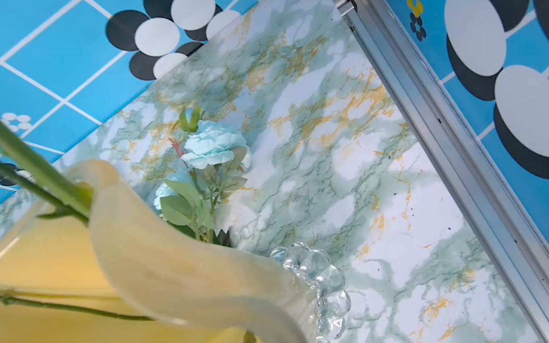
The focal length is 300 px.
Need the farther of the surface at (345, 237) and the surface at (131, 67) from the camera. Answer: the surface at (131, 67)
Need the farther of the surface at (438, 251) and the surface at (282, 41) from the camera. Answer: the surface at (282, 41)
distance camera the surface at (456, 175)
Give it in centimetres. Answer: around 32.1cm
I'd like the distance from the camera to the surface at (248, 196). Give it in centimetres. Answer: around 36.4cm
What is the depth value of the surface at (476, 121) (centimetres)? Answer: around 33.6cm
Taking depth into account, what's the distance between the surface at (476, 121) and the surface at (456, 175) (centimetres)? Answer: around 6.1cm
